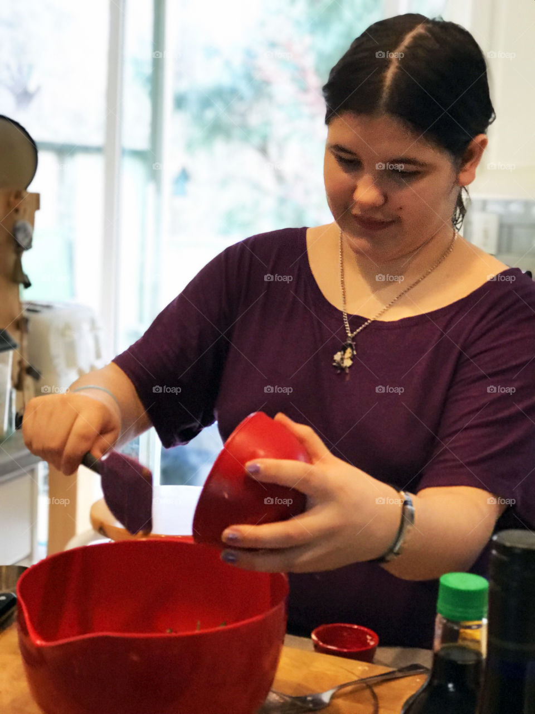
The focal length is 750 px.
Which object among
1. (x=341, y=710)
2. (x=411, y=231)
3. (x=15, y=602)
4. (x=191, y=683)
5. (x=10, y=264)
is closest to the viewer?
(x=191, y=683)

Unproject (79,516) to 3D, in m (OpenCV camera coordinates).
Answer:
(-0.56, 0.48, 2.24)

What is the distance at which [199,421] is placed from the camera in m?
1.12

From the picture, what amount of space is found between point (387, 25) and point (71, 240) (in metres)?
2.13

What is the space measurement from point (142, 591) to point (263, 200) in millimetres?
2300

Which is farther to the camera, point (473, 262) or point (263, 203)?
point (263, 203)

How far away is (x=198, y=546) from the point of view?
0.71 meters

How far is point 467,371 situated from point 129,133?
2227mm

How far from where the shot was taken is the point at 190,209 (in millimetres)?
2895

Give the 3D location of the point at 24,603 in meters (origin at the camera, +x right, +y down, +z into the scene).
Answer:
(-0.19, 0.20, 0.59)

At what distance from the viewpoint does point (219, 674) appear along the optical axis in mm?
529

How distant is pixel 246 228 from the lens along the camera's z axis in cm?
292

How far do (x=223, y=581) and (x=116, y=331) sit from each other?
2317mm

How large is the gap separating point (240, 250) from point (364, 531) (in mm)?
576

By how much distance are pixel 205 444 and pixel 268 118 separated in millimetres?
1294

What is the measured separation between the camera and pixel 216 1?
2.78 m

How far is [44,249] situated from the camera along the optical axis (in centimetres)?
281

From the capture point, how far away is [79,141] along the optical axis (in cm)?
281

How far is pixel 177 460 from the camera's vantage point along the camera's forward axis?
305cm

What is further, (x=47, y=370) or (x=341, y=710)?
(x=47, y=370)

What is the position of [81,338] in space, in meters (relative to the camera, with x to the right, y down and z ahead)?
(-0.52, -0.05, 2.12)

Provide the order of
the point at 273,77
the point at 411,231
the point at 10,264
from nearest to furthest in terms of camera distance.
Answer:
the point at 411,231
the point at 10,264
the point at 273,77
